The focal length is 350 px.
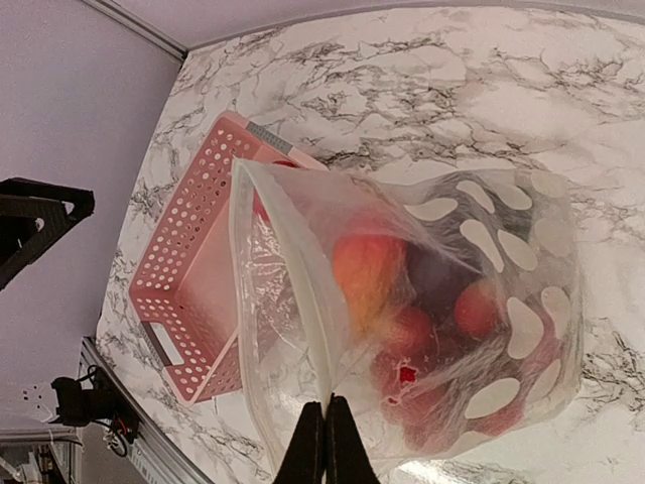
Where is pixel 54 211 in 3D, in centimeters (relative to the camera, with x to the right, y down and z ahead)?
(-14.9, -1.6, 16.1)

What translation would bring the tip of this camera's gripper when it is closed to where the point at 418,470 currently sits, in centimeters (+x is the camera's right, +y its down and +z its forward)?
(9.8, 16.7, 17.7)

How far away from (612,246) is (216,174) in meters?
0.46

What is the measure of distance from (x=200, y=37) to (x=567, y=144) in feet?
2.36

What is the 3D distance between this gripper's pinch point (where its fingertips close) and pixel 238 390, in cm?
35.3

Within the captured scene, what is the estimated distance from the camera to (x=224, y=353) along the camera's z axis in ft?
1.04

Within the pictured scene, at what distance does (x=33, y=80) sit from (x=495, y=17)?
0.80 meters

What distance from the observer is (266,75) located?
50.2 cm

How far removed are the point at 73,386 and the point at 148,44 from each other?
2.481 ft

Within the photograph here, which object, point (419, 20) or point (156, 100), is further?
point (156, 100)

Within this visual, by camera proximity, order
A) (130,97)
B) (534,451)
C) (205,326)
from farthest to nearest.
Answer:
(130,97) > (205,326) > (534,451)

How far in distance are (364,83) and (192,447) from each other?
55.5 centimetres

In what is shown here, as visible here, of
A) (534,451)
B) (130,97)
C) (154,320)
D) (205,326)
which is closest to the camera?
(534,451)

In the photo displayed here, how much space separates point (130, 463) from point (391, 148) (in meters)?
0.71

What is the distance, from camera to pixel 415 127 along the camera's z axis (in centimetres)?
34.7

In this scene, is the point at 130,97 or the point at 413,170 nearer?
the point at 413,170

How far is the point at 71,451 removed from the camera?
699 mm

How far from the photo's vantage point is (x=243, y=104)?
51.6 centimetres

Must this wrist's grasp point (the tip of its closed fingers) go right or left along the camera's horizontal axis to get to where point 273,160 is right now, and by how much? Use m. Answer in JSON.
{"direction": "left", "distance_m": 0.054}

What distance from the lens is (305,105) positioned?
1.442ft

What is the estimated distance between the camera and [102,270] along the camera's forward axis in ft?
2.33

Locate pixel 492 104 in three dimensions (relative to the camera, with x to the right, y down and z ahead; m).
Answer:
(0.181, -0.137, 0.304)

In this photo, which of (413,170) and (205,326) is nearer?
(413,170)

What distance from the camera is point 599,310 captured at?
219mm

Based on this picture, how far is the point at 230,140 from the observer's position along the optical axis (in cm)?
43.1

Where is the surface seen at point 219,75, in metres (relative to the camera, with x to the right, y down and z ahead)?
(-0.176, -0.304, 0.580)

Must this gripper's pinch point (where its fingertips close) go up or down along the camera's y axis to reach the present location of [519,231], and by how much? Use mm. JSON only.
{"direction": "up", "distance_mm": 58}
